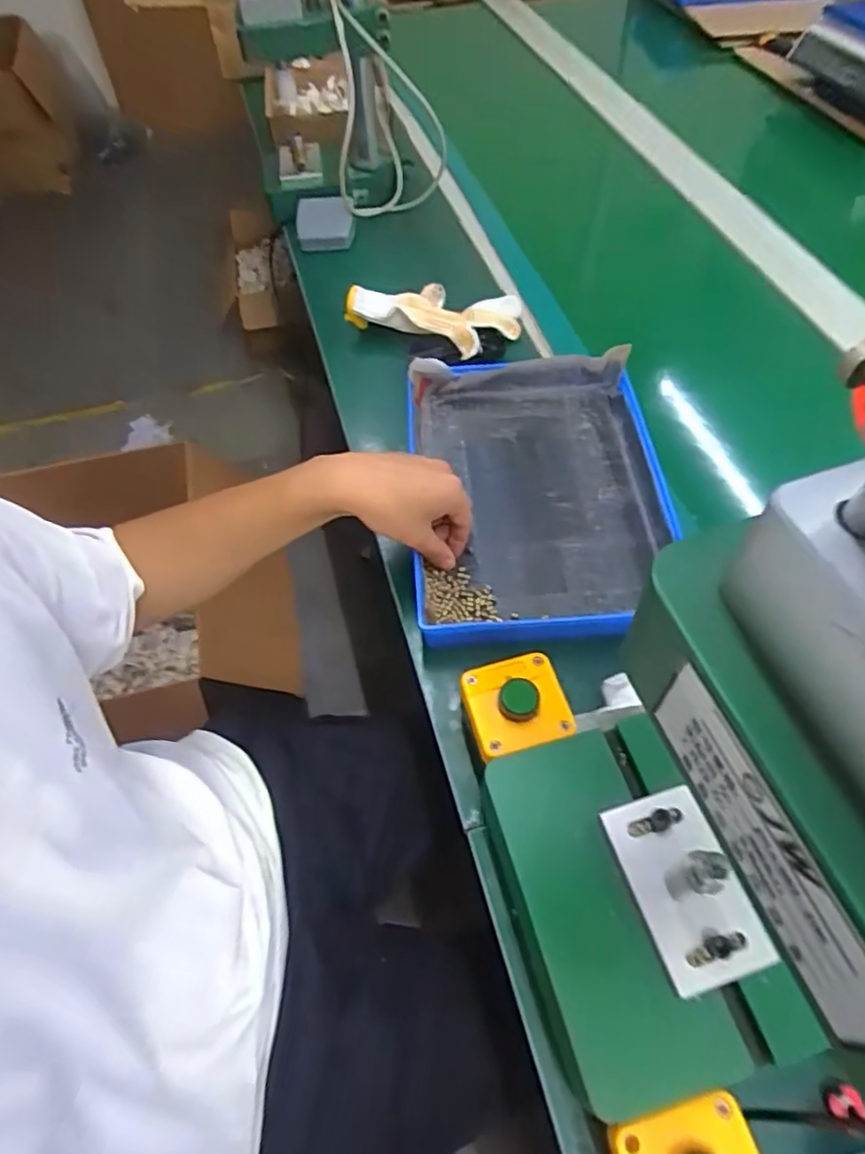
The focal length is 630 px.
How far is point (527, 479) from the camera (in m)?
0.583
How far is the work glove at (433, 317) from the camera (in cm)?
77.0
